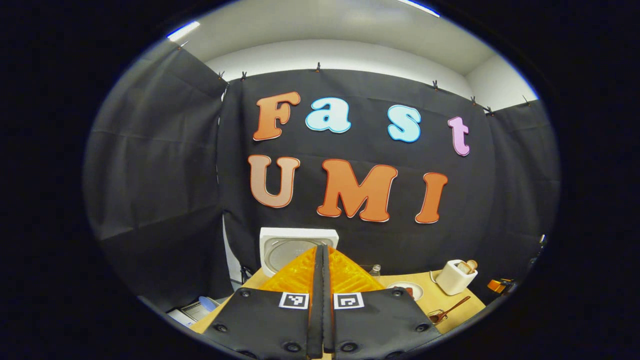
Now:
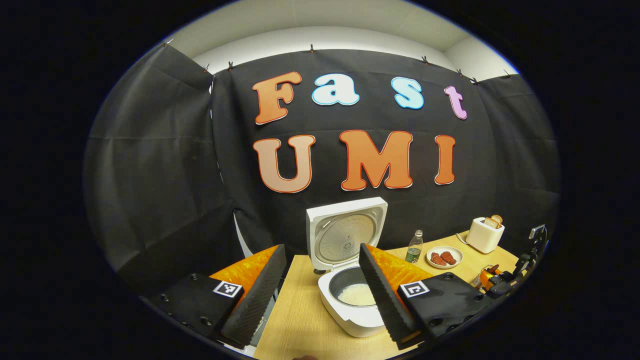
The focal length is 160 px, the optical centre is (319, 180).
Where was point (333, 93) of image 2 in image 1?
[326, 118]
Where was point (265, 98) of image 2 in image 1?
[265, 115]
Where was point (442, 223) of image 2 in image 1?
[417, 260]
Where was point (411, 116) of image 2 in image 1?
[402, 149]
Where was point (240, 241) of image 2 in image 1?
[224, 238]
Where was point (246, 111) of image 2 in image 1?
[248, 124]
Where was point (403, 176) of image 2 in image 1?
[380, 210]
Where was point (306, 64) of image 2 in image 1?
[309, 85]
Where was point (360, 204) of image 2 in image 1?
[310, 233]
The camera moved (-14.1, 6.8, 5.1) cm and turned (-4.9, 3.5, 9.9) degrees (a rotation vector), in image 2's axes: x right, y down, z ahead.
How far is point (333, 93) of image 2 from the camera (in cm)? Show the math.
Same point in image 1: (326, 118)
Lens distortion: too large to triangulate
Depth by eye ~ 66.6 cm
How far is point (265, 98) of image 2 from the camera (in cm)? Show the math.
Same point in image 1: (265, 115)
Lens distortion: too large to triangulate
Depth by eye ~ 69.5 cm
